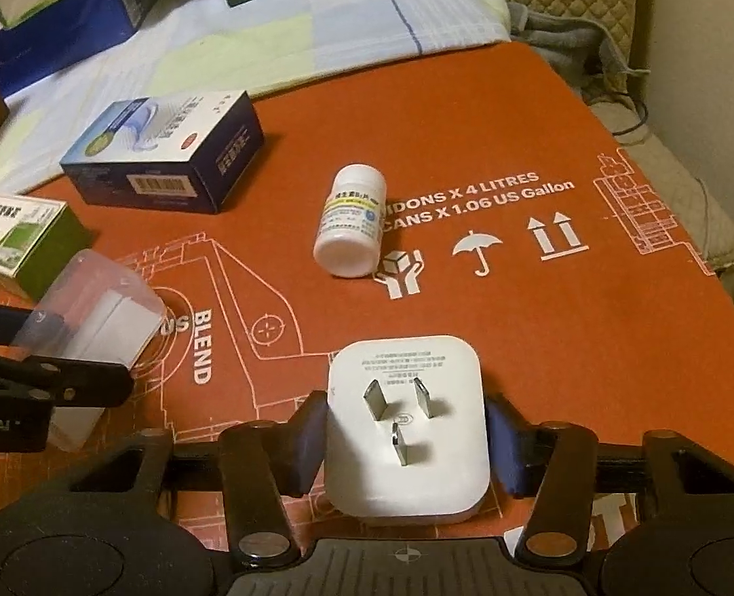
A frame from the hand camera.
Give me the depth of the checked cloth at x=304, y=37. (in cm) Tell me briefly.
=> Depth: 36.6 centimeters.
Where along the depth axis is the white plug adapter at x=407, y=433, counting from the camera? (in cm) Tell me briefly.
=> 12.9 centimeters.
The white pill bottle at x=351, y=220 is how far from the camera? (in cm) Tell me briefly.
=> That's 20.2 centimeters.
Which sits further from the lens, point x=298, y=61 or point x=145, y=5? Tell me briefly.
=> The farther one is point x=145, y=5.
whether point x=217, y=47 is farther from the viewer than point x=448, y=35
=> yes
closest to cam between point x=356, y=32 and point x=528, y=190? Tell me briefly.
=> The closer one is point x=528, y=190.
More than 20 centimeters between the camera and point x=80, y=128?
=> yes
how far between point x=356, y=32 and point x=145, y=5
(in cm) Tell me briefly.
=> Around 33.6 centimeters, point to point.
